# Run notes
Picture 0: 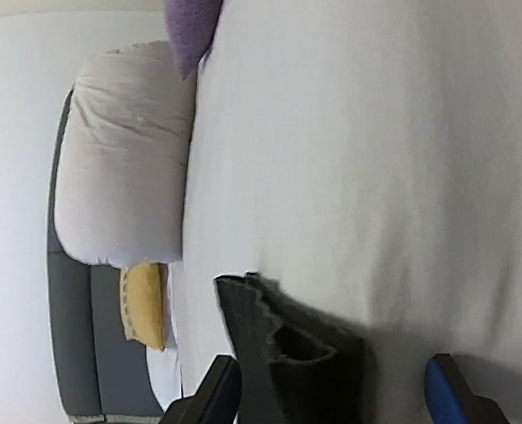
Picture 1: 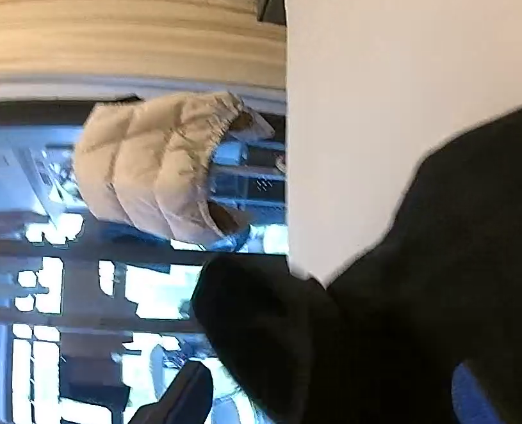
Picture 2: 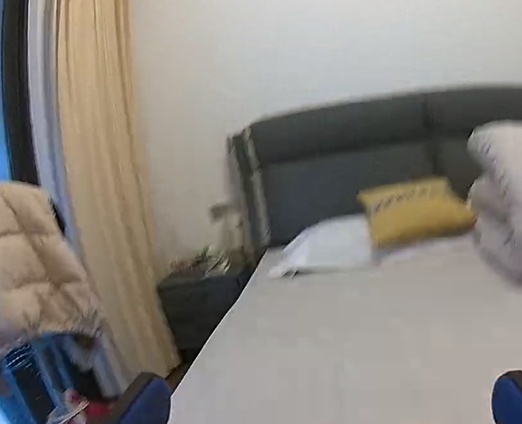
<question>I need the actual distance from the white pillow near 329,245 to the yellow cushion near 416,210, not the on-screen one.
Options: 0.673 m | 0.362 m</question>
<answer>0.362 m</answer>
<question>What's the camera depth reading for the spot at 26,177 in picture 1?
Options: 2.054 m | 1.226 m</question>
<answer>2.054 m</answer>
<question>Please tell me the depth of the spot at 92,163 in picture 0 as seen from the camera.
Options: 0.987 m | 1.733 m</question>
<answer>0.987 m</answer>
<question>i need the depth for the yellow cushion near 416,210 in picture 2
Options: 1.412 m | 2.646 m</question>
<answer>1.412 m</answer>
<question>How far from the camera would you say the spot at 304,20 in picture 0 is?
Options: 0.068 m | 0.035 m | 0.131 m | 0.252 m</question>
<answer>0.252 m</answer>
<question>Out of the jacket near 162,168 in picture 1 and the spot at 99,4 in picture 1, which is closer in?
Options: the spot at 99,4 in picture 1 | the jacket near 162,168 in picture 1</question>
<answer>the jacket near 162,168 in picture 1</answer>
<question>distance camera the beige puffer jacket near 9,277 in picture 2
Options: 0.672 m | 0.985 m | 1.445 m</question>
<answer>0.985 m</answer>
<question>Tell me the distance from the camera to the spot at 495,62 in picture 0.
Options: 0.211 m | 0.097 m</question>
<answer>0.097 m</answer>
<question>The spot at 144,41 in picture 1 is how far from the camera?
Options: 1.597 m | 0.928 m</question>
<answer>1.597 m</answer>
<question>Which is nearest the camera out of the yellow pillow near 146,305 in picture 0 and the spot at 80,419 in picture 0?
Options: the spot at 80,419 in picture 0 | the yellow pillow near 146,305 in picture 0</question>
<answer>the yellow pillow near 146,305 in picture 0</answer>
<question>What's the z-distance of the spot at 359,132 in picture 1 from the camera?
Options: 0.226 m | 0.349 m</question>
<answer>0.349 m</answer>
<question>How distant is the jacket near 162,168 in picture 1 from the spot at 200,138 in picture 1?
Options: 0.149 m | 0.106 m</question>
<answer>0.149 m</answer>
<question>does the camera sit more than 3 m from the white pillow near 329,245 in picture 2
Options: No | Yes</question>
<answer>No</answer>
